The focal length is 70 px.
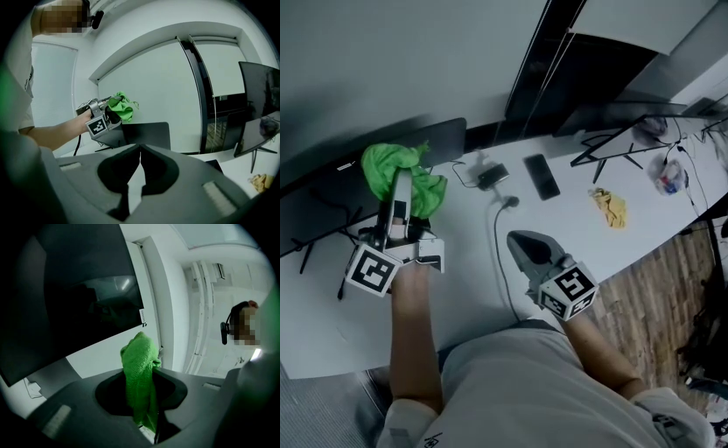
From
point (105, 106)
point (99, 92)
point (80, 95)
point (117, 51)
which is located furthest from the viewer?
point (99, 92)

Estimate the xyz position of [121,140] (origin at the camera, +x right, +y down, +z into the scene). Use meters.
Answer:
(-0.119, 0.183, 0.394)

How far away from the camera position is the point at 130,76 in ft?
2.23

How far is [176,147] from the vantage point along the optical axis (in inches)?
21.50

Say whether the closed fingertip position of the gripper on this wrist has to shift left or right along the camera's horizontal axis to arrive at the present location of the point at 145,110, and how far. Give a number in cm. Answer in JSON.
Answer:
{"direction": "right", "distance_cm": 5.5}

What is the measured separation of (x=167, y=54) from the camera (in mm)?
480

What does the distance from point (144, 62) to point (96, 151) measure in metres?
1.08

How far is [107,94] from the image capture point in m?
0.89

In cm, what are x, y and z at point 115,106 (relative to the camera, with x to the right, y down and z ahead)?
(-9.4, -1.8, 23.6)

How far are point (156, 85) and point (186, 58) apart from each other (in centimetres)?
37.6

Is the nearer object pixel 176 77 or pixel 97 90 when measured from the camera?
pixel 176 77

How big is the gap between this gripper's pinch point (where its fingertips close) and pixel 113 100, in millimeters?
186

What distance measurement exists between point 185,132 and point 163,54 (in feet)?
2.47

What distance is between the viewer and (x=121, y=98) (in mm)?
267

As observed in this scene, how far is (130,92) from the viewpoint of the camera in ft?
2.30

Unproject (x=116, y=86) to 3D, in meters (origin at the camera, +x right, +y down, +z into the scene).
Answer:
(-0.312, -0.320, 0.788)

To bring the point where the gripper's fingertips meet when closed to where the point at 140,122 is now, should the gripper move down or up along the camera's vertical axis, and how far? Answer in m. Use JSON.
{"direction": "down", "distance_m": 0.060}

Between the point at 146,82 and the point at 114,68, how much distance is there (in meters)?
0.55

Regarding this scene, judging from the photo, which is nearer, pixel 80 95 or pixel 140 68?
pixel 140 68

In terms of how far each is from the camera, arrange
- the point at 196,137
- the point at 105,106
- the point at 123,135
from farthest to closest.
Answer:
1. the point at 196,137
2. the point at 123,135
3. the point at 105,106

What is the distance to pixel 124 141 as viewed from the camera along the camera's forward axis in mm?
385

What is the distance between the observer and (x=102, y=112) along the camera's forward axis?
0.616 feet

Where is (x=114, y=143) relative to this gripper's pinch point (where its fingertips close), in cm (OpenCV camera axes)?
(-18.5, 18.1, 33.5)

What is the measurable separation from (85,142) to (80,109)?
94.4 cm

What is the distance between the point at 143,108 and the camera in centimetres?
65.1

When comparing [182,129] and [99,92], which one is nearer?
[182,129]

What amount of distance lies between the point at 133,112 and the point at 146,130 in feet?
1.05
